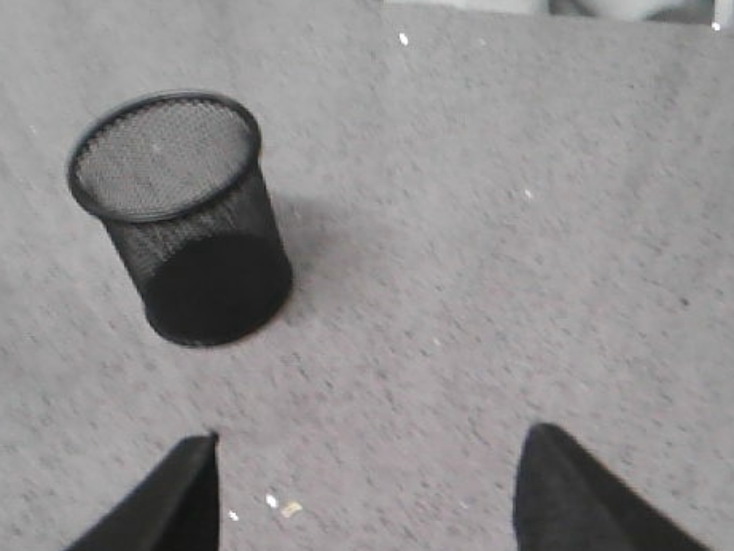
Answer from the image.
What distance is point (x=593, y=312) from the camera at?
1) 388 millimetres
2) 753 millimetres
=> 1
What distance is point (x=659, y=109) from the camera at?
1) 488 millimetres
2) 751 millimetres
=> 1
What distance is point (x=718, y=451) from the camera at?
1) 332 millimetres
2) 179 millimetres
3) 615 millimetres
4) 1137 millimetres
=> 1
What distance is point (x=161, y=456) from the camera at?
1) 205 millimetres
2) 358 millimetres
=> 2
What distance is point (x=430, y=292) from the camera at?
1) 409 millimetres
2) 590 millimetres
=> 1
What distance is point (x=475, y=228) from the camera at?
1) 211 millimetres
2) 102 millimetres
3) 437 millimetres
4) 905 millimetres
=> 3
